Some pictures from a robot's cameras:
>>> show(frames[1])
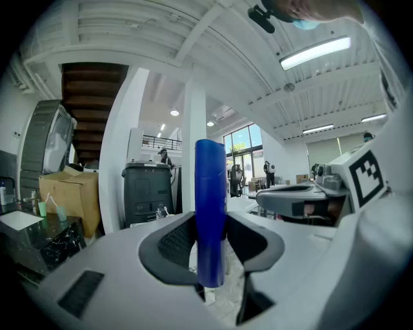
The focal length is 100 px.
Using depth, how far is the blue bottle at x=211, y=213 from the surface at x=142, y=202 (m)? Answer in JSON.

{"value_m": 1.13}

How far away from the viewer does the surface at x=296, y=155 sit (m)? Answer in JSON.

{"value_m": 4.01}

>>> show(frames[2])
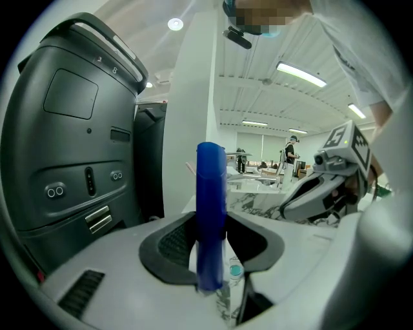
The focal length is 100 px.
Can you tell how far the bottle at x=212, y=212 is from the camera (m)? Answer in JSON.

{"value_m": 0.09}

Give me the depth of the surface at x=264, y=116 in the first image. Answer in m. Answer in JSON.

{"value_m": 2.59}

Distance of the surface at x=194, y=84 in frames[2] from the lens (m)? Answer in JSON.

{"value_m": 0.46}

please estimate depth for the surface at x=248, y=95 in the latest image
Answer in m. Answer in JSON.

{"value_m": 2.58}

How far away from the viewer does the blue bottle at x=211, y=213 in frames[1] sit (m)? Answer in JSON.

{"value_m": 0.08}

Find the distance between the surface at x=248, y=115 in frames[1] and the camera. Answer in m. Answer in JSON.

{"value_m": 2.30}

